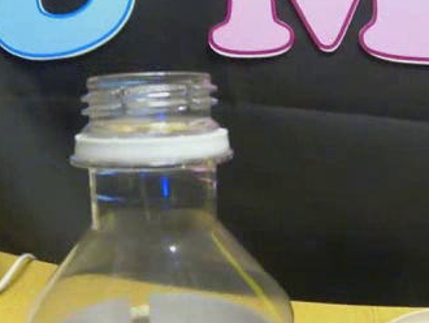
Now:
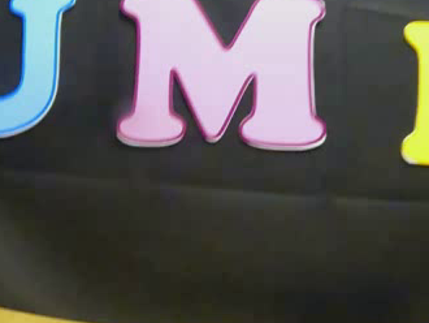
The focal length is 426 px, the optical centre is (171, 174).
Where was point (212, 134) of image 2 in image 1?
[327, 44]
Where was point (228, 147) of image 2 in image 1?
[346, 60]
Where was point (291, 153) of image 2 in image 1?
[423, 68]
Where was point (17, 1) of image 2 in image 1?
out of view
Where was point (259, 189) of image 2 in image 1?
[385, 114]
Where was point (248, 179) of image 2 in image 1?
[371, 102]
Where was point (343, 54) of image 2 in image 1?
out of view
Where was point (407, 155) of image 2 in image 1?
out of view
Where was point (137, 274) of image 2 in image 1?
[234, 223]
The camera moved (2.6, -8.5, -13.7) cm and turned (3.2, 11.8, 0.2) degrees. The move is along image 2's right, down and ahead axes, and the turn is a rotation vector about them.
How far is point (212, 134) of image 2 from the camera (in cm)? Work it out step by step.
Same point in image 1: (327, 44)
Lens distortion: too large to triangulate
Estimated depth ~ 66.5 cm
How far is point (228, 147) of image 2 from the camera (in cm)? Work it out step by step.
Same point in image 1: (346, 60)
Lens distortion: too large to triangulate
Estimated depth ~ 66.6 cm
